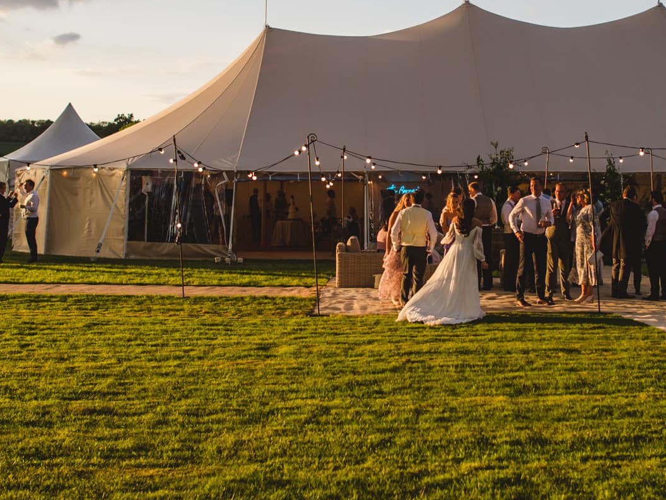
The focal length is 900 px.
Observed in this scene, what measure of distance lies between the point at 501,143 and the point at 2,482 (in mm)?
13663

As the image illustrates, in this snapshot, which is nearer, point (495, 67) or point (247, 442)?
point (247, 442)

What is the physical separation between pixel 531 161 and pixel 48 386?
11916 millimetres

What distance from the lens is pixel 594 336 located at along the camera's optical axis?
7.55 meters

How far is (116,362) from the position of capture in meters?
6.68

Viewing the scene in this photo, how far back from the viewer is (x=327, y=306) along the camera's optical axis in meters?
9.96

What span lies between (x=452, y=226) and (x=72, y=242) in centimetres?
1016

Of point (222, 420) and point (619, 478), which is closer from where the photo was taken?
point (619, 478)

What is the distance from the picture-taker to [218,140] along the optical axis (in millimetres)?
16569

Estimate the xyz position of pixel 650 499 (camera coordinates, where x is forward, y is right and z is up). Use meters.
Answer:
(3.49, 1.25, -0.98)

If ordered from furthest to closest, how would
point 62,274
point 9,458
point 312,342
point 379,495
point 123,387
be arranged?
point 62,274 > point 312,342 > point 123,387 > point 9,458 > point 379,495

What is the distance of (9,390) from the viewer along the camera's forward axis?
578 centimetres

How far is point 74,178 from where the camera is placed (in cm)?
1720

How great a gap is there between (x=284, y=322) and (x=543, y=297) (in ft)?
10.4

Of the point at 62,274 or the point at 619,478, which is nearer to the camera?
the point at 619,478

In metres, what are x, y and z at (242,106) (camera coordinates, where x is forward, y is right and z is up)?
(17.24, -1.68, 2.74)

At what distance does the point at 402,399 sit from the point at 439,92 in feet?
42.7

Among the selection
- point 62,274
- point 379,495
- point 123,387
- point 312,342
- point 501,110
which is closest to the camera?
point 379,495

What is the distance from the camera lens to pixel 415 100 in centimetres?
1744

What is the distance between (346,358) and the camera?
21.8 ft

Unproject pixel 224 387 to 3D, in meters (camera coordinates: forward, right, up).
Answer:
(5.72, -0.65, -0.83)

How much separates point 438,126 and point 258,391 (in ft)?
39.5

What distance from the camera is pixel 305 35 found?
18.5 meters
